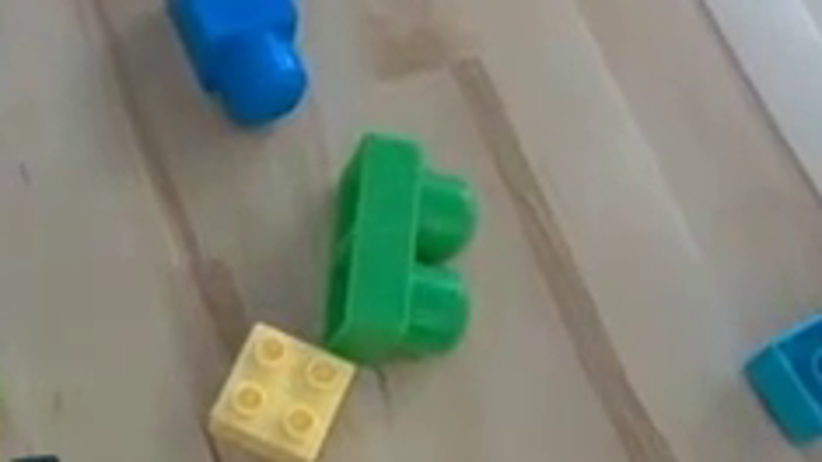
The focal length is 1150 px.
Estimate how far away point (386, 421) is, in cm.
34.8
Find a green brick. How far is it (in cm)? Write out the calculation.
Pixel: (390, 246)
Endpoints: (393, 357), (411, 141)
Span in the image = √((411 − 393)² + (357 − 141)²) = 217 px
Real span ≈ 6.6 cm
Depth = focal length × real span / span in the image = 1150 × 6.6 / 217 = 35.0 cm
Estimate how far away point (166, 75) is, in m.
0.379
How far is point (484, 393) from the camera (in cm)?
35.6
